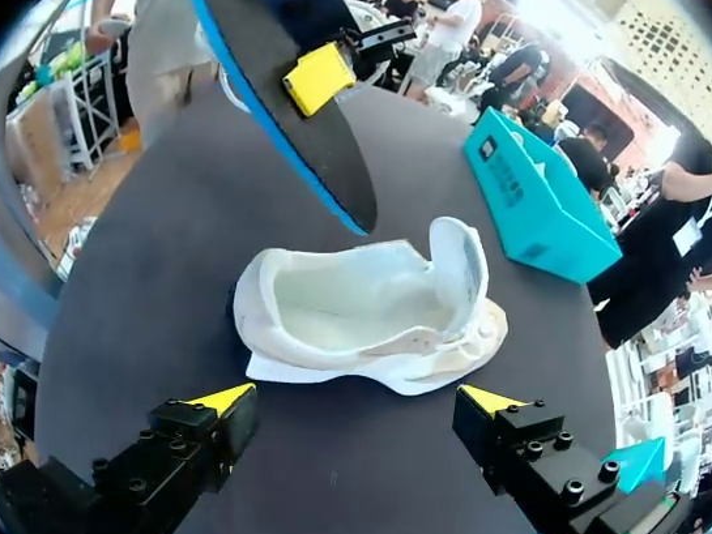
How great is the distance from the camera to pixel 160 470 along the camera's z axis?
0.128ft

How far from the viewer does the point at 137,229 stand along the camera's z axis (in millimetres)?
261

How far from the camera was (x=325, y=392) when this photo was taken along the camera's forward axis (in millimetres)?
237

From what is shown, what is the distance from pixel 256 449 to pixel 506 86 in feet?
11.01

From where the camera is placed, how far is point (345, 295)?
22.2 cm

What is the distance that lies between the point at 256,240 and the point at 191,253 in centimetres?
7.9

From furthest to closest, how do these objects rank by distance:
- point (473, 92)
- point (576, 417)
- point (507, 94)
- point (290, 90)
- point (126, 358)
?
point (507, 94)
point (473, 92)
point (576, 417)
point (126, 358)
point (290, 90)

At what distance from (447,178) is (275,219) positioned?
35.7 centimetres

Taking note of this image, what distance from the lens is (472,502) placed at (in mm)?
201

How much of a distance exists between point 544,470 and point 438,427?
24.1 centimetres

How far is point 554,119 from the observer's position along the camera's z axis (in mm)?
3454

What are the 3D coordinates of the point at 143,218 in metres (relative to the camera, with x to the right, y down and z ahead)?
(-0.271, -0.068, 0.271)

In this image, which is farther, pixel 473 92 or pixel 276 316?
pixel 473 92

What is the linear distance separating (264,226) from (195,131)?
0.27m

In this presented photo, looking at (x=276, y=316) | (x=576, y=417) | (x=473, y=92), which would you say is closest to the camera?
(x=276, y=316)

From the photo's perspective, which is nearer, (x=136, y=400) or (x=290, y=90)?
(x=290, y=90)

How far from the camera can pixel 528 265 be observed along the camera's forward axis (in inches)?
17.76

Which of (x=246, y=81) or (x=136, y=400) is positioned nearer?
(x=246, y=81)

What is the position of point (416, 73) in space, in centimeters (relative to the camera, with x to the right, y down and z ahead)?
(51.5, -171.1, 193.9)

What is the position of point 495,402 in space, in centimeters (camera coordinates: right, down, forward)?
(4.9, 4.7, 7.9)

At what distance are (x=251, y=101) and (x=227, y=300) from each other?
223mm

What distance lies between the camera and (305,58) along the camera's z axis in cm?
10.3

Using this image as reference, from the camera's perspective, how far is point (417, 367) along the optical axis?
22.7 centimetres
